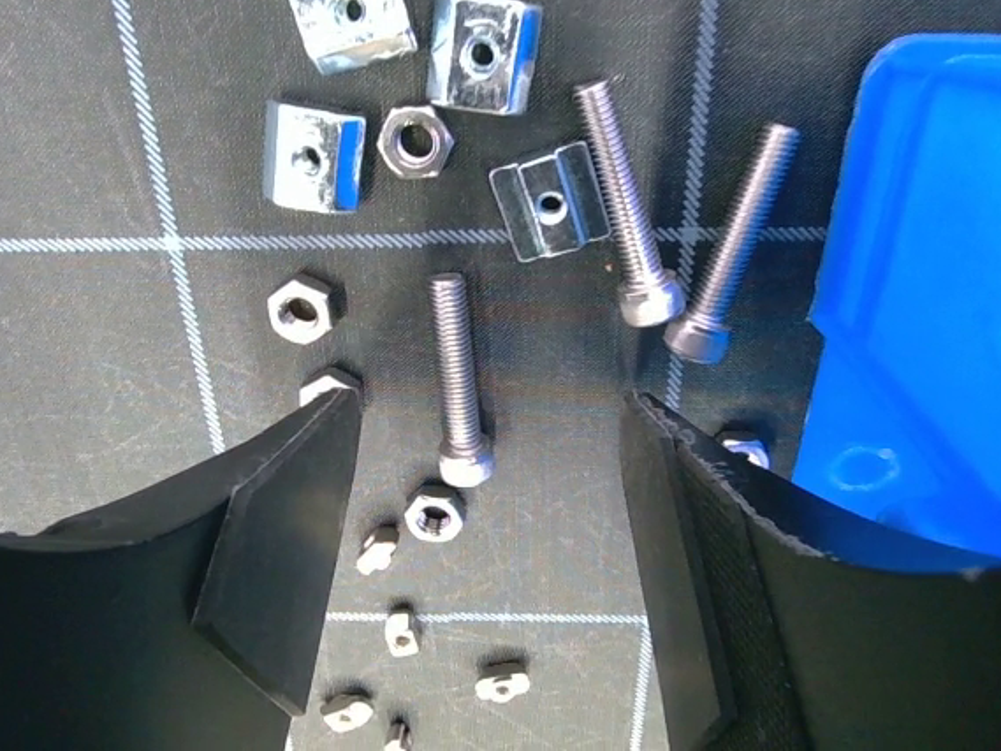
What does the hex nut at <416, 139> measure across in m? Reply in plain English.
=> Around 0.014 m across.
Estimate the camera's range to the hex nut at <416, 139>. (Unit: m) Reply in plain English.
=> 0.135 m or so.
Give the depth of the thin grey-silver metal screw at <467, 451> relative to the camera. (Unit: m) Reply in plain English.
=> I'd estimate 0.160 m.
